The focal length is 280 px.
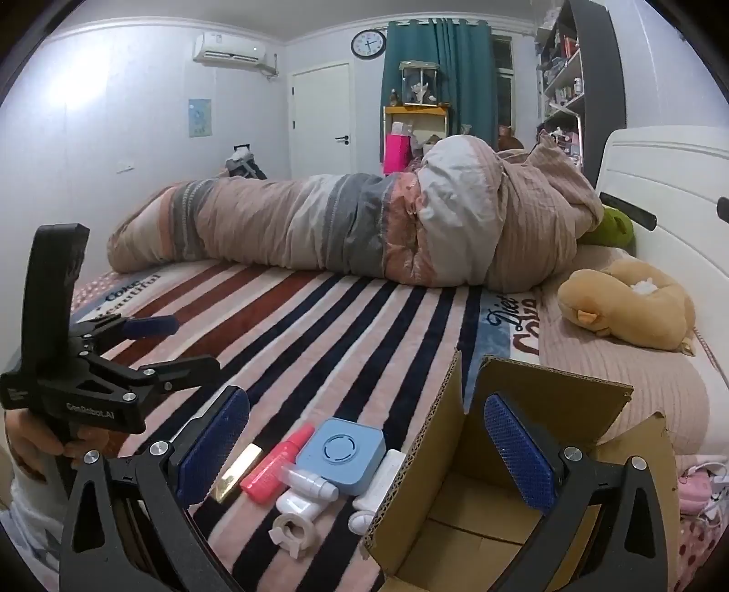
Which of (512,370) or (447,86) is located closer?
(512,370)

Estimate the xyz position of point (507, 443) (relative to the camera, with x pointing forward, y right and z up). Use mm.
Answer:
(86, 53, -49)

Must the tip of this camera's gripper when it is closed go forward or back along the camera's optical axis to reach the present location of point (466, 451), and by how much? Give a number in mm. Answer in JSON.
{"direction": "forward", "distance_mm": 118}

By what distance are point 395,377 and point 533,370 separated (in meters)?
0.259

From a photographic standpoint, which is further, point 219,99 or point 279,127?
point 279,127

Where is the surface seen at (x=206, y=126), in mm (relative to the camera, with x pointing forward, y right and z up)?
(1939, -1509, 1763)

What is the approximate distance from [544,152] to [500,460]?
0.640 metres

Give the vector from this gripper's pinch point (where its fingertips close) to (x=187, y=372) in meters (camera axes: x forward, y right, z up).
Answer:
(0.007, -0.103, 0.001)

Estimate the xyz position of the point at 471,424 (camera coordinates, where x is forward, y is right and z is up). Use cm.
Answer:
(22.7, 9.7, -10.3)

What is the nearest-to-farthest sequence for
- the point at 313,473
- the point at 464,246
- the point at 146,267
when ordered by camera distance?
the point at 313,473 → the point at 464,246 → the point at 146,267

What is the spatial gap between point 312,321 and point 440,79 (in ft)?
9.218

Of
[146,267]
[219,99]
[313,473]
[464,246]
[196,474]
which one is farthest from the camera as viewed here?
[219,99]

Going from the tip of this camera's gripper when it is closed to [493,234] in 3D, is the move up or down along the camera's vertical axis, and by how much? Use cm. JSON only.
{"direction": "up", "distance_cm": 18.6}

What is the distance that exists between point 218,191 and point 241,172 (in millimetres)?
1836

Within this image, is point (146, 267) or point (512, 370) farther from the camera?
point (146, 267)

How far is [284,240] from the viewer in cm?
66.2

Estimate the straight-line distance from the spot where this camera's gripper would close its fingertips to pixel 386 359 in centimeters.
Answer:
32.1

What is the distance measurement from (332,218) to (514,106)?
272.9 centimetres

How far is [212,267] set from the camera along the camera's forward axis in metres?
0.761

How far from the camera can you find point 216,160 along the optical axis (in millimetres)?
2185

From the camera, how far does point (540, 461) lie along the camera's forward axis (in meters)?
0.063

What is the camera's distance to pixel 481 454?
23.8 centimetres

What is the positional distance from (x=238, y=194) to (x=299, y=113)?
3028 mm

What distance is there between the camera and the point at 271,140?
2.756 metres

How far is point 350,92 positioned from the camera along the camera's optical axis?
2.458m

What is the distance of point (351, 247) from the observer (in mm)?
631

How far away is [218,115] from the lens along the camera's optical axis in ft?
6.560
